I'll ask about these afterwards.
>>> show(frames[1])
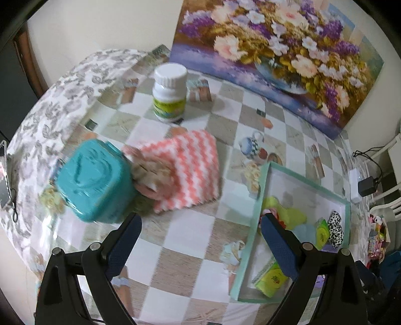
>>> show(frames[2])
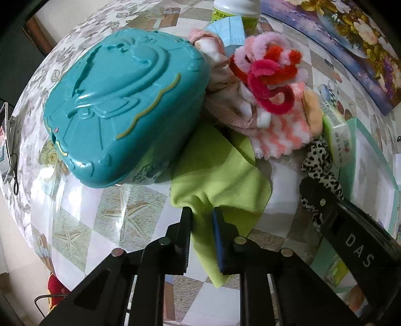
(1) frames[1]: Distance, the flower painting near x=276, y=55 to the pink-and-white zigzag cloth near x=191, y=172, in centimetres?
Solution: Around 36.9 centimetres
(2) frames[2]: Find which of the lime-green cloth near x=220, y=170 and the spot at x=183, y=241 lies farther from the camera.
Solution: The lime-green cloth near x=220, y=170
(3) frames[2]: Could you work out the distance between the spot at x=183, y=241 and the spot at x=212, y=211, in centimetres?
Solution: Around 3.8 centimetres
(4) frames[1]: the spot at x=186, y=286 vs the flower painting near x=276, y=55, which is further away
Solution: The flower painting near x=276, y=55
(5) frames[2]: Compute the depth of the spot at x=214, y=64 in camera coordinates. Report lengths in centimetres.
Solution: Around 8.8 centimetres
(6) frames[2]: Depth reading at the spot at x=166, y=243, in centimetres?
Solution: Around 7.4 centimetres
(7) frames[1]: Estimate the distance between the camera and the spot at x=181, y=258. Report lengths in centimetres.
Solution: Around 18.8 centimetres
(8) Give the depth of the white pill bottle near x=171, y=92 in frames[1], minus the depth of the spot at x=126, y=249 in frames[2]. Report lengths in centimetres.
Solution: 11.2 centimetres
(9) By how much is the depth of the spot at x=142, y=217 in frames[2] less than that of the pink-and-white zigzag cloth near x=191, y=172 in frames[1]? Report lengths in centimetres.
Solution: 11.2 centimetres
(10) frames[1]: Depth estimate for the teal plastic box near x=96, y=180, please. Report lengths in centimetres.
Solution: Around 13.0 centimetres
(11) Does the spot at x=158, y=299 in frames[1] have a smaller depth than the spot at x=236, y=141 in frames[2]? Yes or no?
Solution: No
